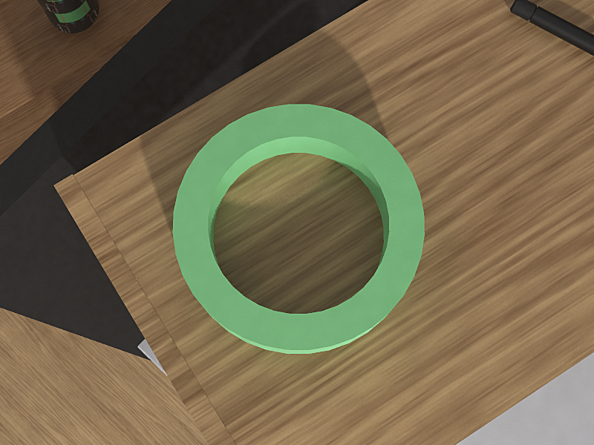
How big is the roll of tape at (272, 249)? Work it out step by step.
Real size: about 10.5 cm
Endpoints: (204, 308), (393, 146)
Size in the image = sqrt((393 - 204)^2 + (308 - 146)^2) = 249 px
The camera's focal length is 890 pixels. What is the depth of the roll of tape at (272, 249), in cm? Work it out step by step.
Depth = focal length * real size / size in the image = 890 * 10.5 / 249 = 37.5 cm
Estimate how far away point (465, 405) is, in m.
0.380
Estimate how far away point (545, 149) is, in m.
0.404
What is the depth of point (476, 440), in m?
0.969
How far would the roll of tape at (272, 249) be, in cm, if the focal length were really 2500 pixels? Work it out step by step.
Depth = focal length * real size / size in the image = 2500 * 10.5 / 249 = 105.4 cm
